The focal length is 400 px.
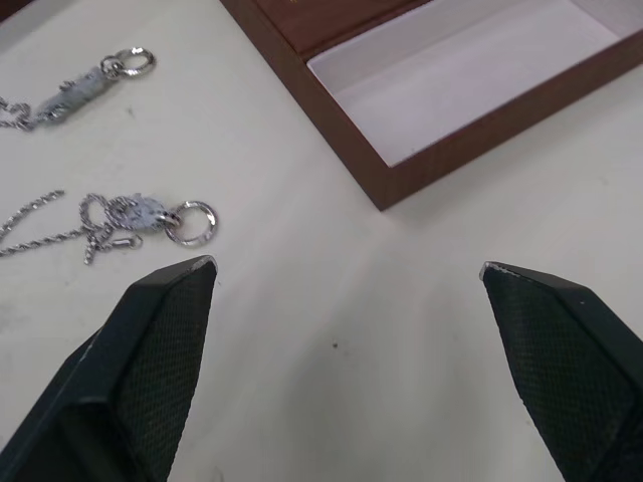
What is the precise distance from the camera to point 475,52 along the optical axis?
19.1 cm

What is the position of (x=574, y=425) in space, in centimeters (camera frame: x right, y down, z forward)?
(4.5, 3.3, 6.9)

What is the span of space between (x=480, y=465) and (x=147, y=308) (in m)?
0.100

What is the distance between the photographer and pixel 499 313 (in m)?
0.095

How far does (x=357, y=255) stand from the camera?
0.151m

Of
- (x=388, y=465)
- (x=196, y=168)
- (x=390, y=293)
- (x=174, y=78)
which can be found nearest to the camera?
(x=388, y=465)

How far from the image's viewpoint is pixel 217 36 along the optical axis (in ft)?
0.669

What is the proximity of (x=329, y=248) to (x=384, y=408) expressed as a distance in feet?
0.197

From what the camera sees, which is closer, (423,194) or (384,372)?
(384,372)

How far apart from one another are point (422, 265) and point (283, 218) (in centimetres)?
5.7

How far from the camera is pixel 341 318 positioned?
14.1cm

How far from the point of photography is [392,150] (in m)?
0.169

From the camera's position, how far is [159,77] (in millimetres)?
194

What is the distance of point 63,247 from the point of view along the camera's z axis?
158 mm

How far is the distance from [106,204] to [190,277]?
0.334ft

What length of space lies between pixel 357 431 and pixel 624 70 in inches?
7.73

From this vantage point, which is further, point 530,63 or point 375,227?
point 530,63

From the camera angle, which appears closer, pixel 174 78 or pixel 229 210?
pixel 229 210

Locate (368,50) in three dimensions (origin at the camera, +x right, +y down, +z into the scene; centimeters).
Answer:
(2.1, -8.2, 17.0)

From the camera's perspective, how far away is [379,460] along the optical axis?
0.120 metres

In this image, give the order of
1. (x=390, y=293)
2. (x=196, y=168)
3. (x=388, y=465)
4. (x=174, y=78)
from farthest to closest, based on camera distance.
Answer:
(x=174, y=78) > (x=196, y=168) > (x=390, y=293) > (x=388, y=465)

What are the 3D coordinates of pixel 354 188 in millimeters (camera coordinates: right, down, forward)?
(14, -21, 163)

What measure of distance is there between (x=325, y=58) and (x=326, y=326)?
107mm
